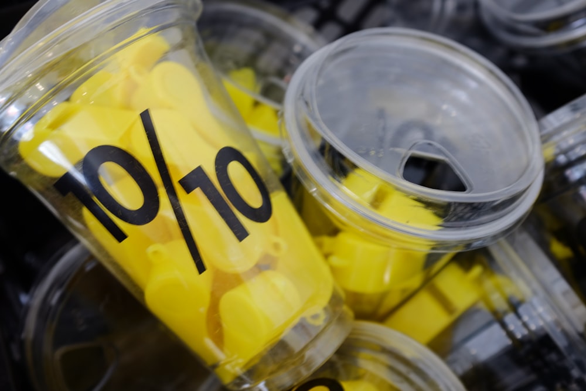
The cup lip ring @ (346, 201) has a width of 9.8 centimeters.
From the lens, the cup lip ring @ (346, 201) is about 24.2 centimeters away.
